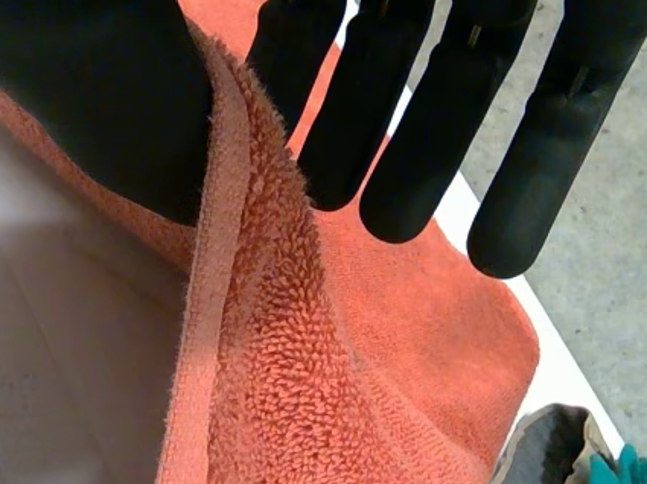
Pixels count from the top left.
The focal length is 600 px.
Give the depth of the surface at x=646, y=315 relative to the camera. Use millimeters. No need to be exact. Just the number. 584
Can you tell how far the surface at x=125, y=338 is from the camera in millimeters? No need to be exact. Just the number. 184
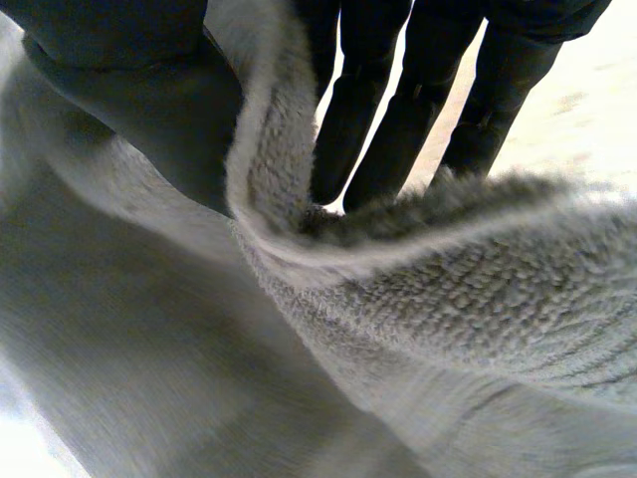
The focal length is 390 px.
Give the depth of the surface at x=536, y=118 relative to the camera. Use millimeters. No need to be exact. Just the number. 540
Can you tell how far the surface at x=611, y=68 is from the camera in millimeters? No need to be exact. Just the number. 500
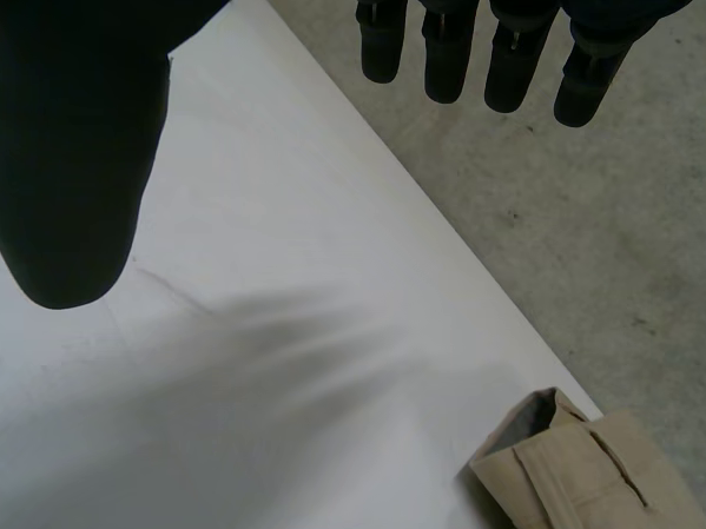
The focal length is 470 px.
Give the depth of the surface at x=659, y=75 relative to the camera. Use millimeters. No need to be exact. Just the number. 538
Can you tell how far the surface at x=262, y=420 is from the camera in millimeters? No need to be exact. Just the number. 213
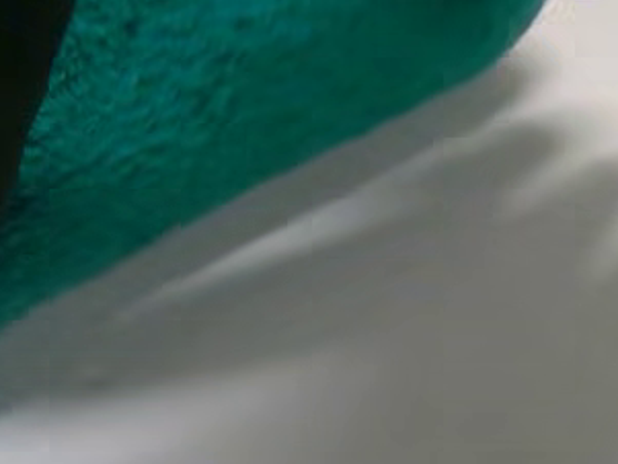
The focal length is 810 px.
Give the depth of the surface at x=559, y=111 relative to the camera. Use millimeters. No need to be exact. Just the number. 217
Can you tell how far the surface at x=434, y=300 is from the camera in millimeters? No need to be exact. Just the number. 152
